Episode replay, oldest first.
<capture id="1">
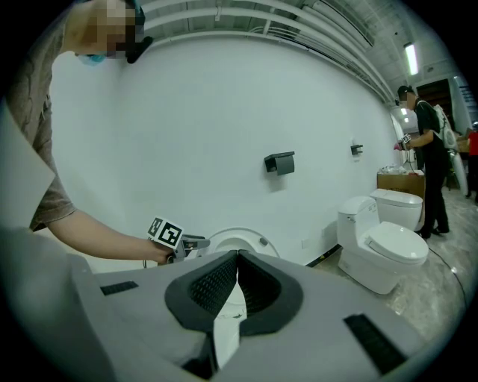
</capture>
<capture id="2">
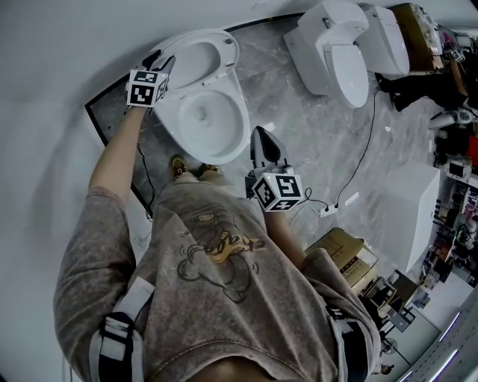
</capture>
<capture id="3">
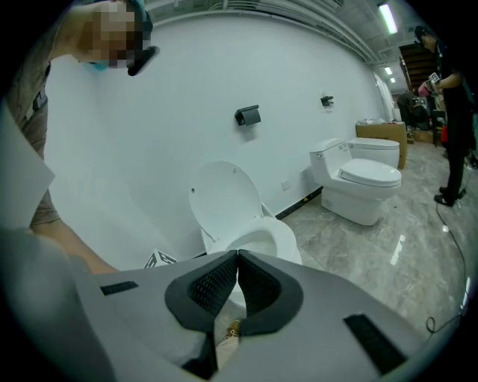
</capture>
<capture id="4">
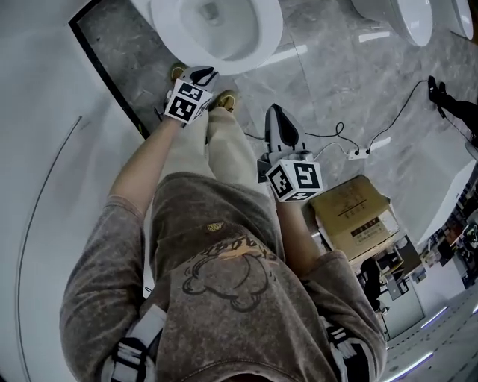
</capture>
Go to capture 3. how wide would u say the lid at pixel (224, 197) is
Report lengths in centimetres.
Best guess: 36.4 cm.
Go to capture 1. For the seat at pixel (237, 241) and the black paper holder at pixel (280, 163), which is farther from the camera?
Probably the black paper holder.
